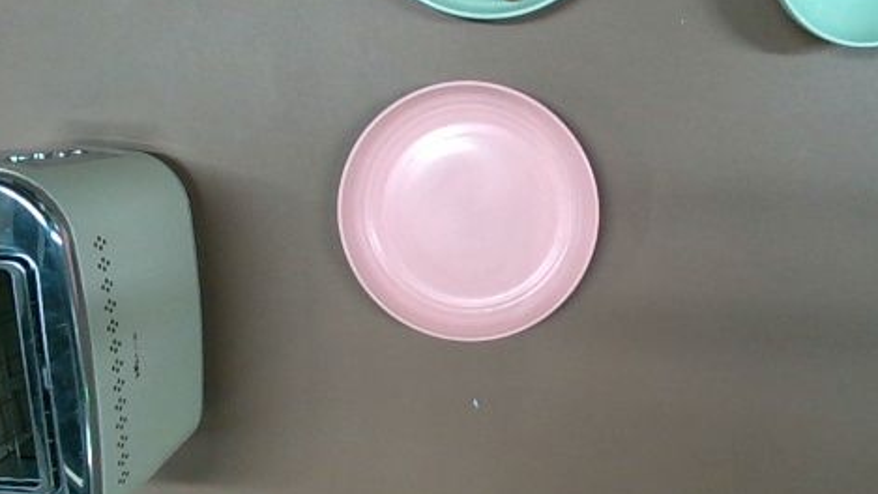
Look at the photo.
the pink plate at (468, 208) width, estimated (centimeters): 20
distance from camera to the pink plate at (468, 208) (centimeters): 57
